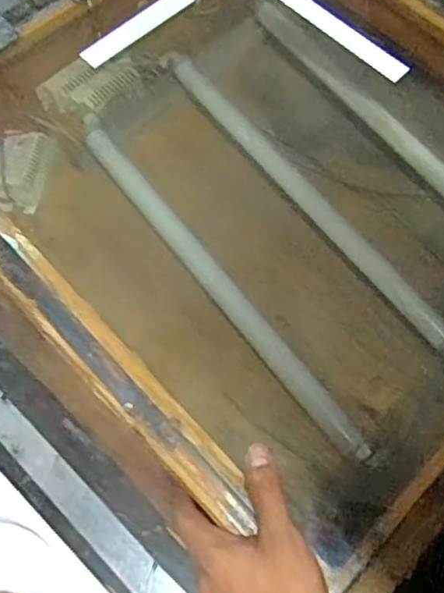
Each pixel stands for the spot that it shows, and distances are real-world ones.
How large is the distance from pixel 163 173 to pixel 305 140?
6.42 inches

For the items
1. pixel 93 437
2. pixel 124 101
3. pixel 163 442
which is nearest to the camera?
pixel 163 442

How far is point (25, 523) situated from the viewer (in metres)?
0.578

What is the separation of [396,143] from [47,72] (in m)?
0.388

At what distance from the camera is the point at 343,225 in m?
0.602

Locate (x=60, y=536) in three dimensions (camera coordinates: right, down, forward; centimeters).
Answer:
(-13.6, 20.5, 57.5)

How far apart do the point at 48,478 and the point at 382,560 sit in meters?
0.322

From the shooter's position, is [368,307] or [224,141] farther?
[224,141]

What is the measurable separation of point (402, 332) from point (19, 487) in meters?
0.384

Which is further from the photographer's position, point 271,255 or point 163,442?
point 271,255

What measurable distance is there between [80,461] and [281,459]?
18.9 cm

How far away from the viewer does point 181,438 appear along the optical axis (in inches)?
18.13

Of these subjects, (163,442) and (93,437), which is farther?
(93,437)

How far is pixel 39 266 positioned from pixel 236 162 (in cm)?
26.1

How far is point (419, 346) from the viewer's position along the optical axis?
23.60 inches

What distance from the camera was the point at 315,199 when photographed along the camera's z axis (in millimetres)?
617

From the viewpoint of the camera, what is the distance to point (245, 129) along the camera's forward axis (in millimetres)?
657

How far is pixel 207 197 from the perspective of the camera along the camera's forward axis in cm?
66.9

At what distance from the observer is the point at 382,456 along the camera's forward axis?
20.65 inches

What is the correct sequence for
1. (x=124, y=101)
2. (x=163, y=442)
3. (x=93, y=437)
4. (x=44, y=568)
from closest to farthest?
(x=163, y=442), (x=44, y=568), (x=93, y=437), (x=124, y=101)

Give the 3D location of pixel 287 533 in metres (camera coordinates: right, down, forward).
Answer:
(0.043, 0.150, 0.408)

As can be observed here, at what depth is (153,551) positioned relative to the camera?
1.883 feet

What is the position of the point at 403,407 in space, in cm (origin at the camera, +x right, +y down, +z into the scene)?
(17.1, 10.4, 57.8)
